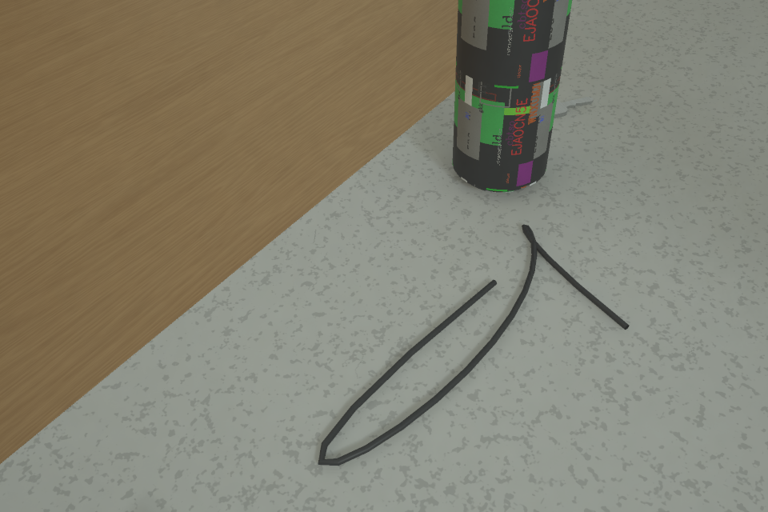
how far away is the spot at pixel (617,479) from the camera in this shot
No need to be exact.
~0.28 m
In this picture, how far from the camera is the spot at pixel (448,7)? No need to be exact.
~2.75 m
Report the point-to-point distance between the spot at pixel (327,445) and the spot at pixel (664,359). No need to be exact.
~0.17 m
